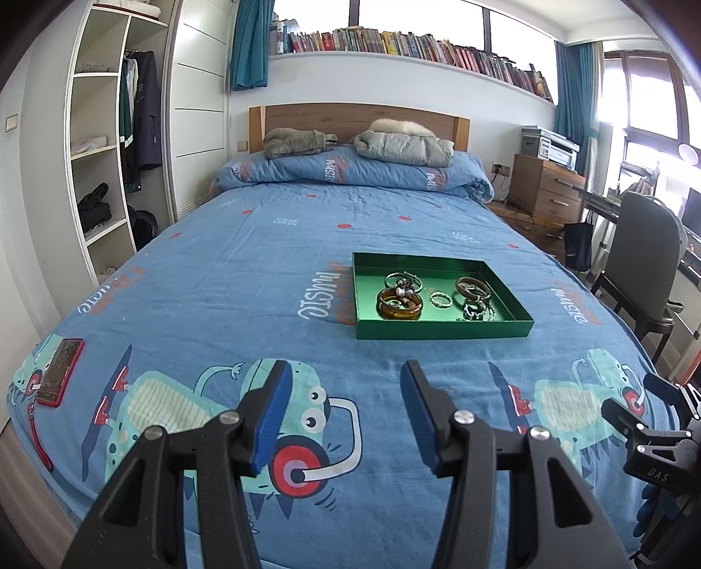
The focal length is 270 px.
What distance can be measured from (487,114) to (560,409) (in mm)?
2089

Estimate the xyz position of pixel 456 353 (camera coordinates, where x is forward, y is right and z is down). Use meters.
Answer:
(0.352, 0.155, 0.083)

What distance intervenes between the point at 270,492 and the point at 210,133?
1.981 meters

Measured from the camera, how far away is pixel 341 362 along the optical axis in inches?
13.45

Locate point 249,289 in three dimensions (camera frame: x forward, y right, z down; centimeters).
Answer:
(47.2, -18.0, -1.1)

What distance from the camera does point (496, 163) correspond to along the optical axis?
5.511 feet

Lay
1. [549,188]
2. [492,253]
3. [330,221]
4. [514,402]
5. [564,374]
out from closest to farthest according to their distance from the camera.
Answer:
[514,402] < [564,374] < [492,253] < [330,221] < [549,188]

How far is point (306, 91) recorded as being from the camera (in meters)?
1.486

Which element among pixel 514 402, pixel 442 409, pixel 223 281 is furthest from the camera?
pixel 223 281

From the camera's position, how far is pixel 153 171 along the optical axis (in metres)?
1.113

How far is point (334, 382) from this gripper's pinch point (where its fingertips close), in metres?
0.198

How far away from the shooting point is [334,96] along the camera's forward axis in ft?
4.928

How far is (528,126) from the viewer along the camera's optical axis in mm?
1391

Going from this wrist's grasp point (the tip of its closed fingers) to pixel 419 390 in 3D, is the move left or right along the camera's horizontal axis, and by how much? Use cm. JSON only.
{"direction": "right", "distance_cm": 2.7}

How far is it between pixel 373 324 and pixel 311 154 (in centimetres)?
128.3

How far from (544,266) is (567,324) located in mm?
321

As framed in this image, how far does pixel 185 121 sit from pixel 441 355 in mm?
1717

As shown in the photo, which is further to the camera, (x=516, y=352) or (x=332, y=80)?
(x=332, y=80)

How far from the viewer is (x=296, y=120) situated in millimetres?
1565

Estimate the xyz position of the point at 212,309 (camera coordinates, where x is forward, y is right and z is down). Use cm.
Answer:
(41.7, -22.8, 2.5)

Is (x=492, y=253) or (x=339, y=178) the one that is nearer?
(x=492, y=253)

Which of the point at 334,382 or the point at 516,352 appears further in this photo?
the point at 516,352

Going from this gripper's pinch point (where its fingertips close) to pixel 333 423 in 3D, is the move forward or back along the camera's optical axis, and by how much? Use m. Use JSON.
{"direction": "forward", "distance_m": 0.139}

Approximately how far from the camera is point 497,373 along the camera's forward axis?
31.9 cm

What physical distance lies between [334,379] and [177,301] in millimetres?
337

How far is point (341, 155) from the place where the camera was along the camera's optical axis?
1.325 meters

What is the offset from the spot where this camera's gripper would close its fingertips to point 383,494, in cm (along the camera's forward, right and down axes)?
(7.3, 3.5, 15.6)
